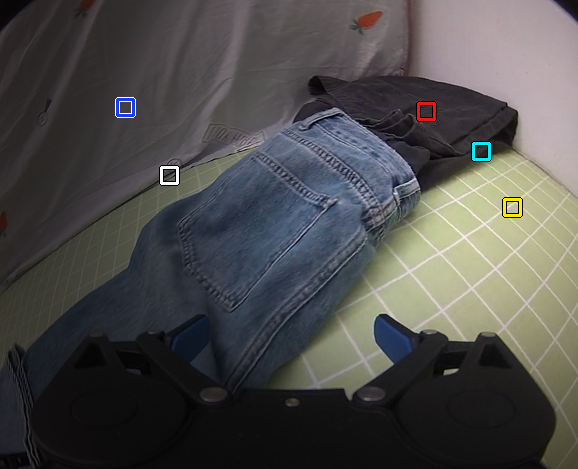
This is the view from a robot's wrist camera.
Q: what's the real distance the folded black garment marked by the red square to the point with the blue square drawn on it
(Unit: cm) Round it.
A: approx. 50 cm
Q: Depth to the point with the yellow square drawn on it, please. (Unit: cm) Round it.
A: approx. 25 cm
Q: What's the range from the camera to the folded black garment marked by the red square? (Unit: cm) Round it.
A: approx. 36 cm
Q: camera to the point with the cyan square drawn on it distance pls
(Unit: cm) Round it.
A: approx. 29 cm
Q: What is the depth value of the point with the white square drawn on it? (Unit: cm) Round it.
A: approx. 44 cm
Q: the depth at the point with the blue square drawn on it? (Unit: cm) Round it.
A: approx. 34 cm
